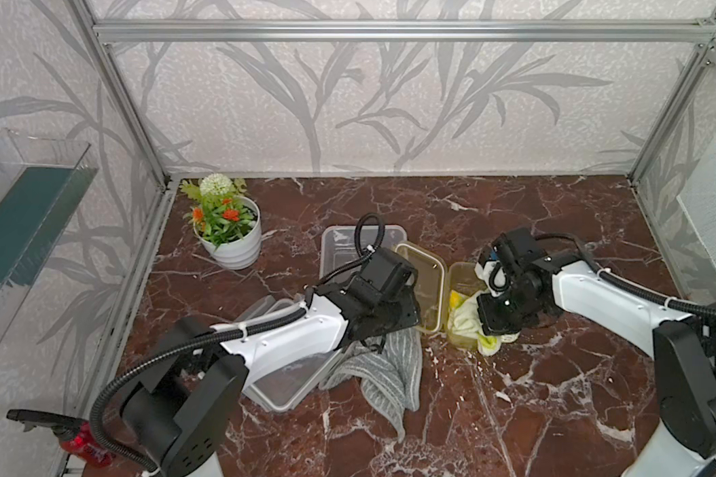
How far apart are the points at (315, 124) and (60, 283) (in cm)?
60.2
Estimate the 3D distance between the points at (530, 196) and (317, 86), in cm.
56.0
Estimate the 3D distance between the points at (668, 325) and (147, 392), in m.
0.518
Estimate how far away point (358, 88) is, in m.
1.090
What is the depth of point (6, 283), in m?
0.599
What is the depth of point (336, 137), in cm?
118.9
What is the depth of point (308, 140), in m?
1.196
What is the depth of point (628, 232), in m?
1.129
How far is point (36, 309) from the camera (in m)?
0.839
